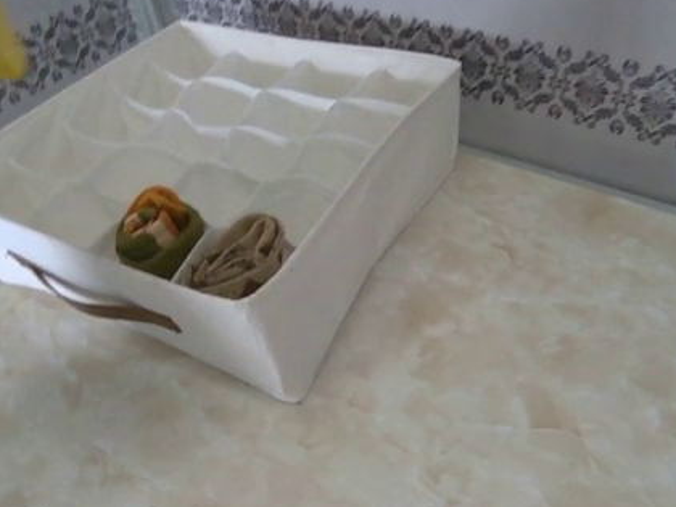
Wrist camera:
Question: which one is more distant the tray near <343, 264> or the spot at <398, 206>
Answer: The spot at <398, 206>

Question: what is distance of the spot at <200, 105> to the camera
Give it in inches.
Answer: 24.2 inches

Question: Tell me how far into the scene the spot at <599, 61> sits, measured from the camera. Give it in inches.
Answer: 21.9 inches

Question: How far is the spot at <161, 406> from where the picture was taken in inches?
Answer: 17.7 inches

Question: Quick one: depth of the spot at <346, 351> in inches?
Answer: 18.4 inches

Question: how far apart the tray near <343, 264> and the spot at <161, 406>
Give it in inches.
Answer: 6.5 inches

